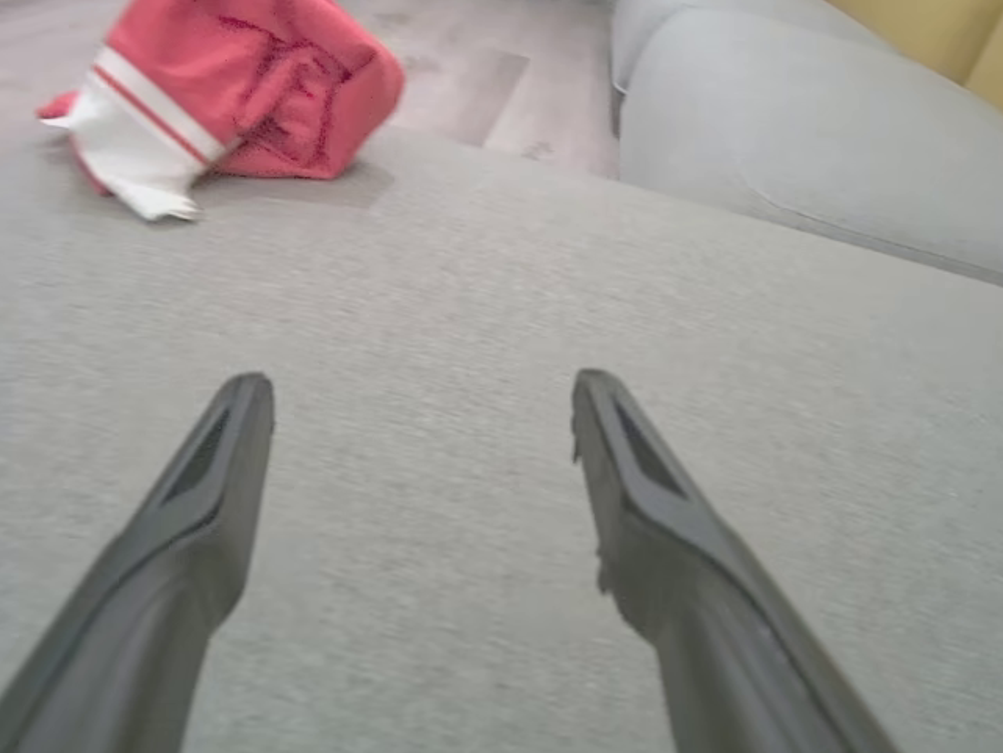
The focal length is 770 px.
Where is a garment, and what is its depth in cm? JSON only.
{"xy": [241, 83], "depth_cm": 35.8}
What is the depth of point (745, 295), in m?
0.362
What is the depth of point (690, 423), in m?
0.271
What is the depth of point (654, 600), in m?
0.081
